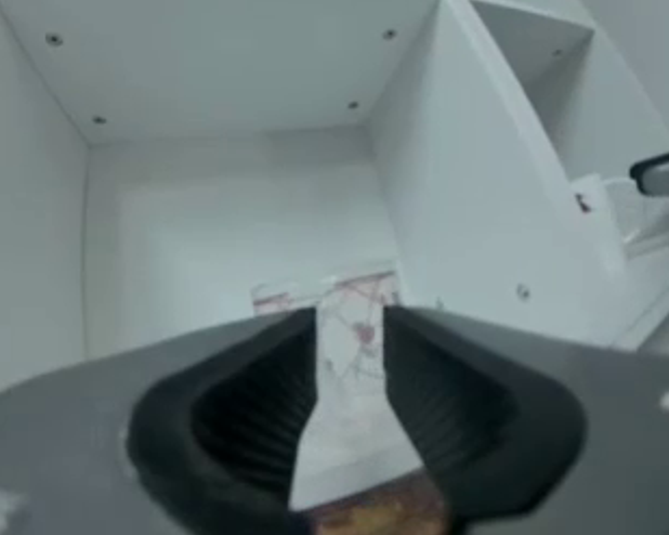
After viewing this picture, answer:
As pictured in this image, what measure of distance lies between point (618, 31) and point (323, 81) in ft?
2.499

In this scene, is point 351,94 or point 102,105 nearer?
point 102,105

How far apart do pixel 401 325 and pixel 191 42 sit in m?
0.286

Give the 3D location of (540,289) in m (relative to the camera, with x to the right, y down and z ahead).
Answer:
(0.154, 0.024, 0.234)

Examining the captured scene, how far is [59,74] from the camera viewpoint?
0.720 feet

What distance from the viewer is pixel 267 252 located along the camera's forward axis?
0.397 meters

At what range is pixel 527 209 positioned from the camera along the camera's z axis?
226 mm

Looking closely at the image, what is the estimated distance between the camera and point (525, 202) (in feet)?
0.739

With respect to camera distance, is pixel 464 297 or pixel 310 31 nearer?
pixel 310 31

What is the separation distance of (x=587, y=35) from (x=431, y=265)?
0.396 m

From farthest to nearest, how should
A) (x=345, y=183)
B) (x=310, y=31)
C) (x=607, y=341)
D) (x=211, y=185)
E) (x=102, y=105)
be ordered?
(x=345, y=183) → (x=211, y=185) → (x=102, y=105) → (x=310, y=31) → (x=607, y=341)

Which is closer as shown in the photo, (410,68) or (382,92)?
(410,68)

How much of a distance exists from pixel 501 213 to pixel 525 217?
0.025 meters

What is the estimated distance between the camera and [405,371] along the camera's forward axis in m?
0.116

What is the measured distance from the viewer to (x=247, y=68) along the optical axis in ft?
0.917

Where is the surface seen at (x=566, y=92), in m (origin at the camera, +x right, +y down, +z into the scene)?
(0.359, -0.238, 0.384)

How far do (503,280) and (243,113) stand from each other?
1.102ft

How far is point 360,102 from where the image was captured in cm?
38.6

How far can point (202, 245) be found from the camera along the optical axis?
1.243 ft

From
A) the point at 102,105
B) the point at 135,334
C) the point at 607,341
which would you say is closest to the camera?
the point at 607,341

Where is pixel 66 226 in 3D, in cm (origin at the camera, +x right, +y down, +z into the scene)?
(-28.7, -2.3, 29.8)

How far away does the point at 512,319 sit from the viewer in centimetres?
26.9

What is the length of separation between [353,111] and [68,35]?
1.125 ft
